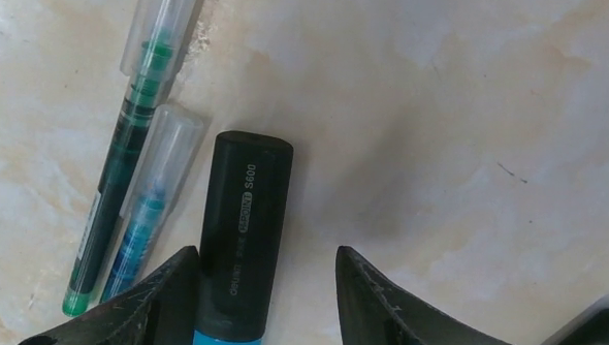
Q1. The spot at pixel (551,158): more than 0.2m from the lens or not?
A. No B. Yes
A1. A

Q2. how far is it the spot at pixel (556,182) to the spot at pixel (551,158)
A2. 0.01m

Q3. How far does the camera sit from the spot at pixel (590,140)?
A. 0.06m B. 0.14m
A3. B

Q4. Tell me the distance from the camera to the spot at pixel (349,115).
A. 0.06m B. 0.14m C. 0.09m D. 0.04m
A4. B

